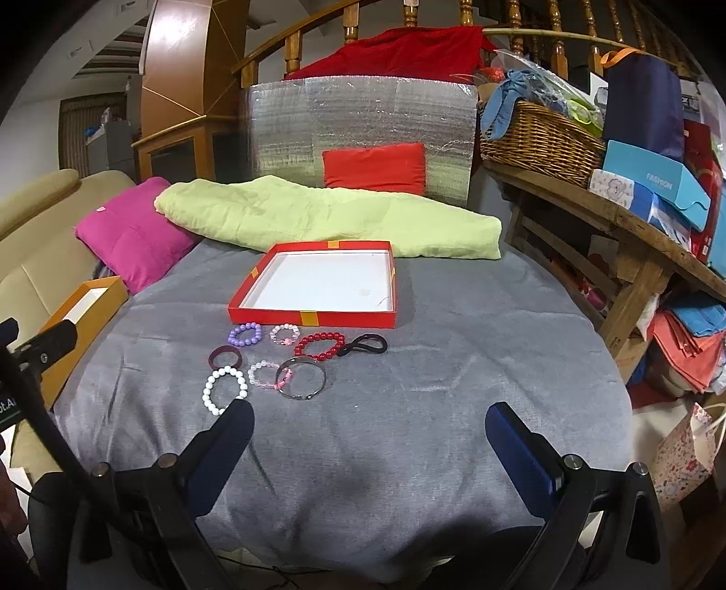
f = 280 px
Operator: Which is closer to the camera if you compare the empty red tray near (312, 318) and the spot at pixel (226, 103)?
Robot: the empty red tray near (312, 318)
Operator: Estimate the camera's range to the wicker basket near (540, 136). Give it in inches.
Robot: 21.6 in
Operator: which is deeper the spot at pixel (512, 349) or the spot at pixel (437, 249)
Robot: the spot at pixel (437, 249)
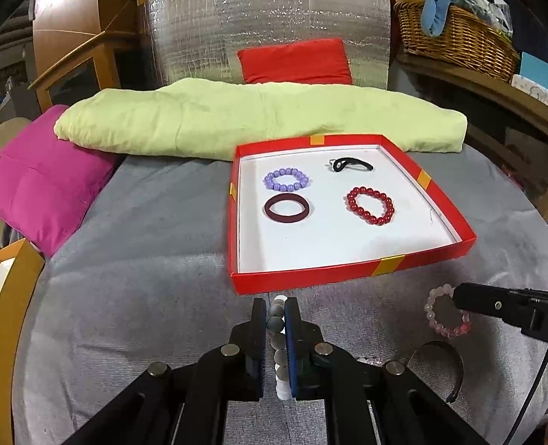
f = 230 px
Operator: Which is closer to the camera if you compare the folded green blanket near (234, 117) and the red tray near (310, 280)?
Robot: the red tray
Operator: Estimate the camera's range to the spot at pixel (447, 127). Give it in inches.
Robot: 15.1 in
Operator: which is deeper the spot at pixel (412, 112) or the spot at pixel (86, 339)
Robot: the spot at pixel (412, 112)
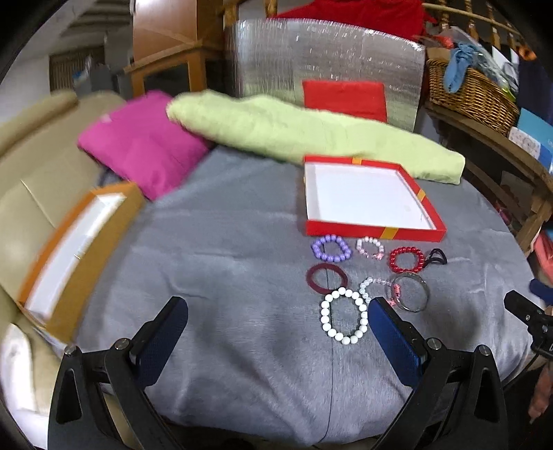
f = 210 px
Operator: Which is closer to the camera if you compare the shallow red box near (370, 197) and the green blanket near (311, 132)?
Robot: the shallow red box
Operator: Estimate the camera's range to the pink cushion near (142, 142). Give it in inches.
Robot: 16.4 in
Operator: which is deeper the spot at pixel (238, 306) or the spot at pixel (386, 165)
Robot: the spot at pixel (386, 165)
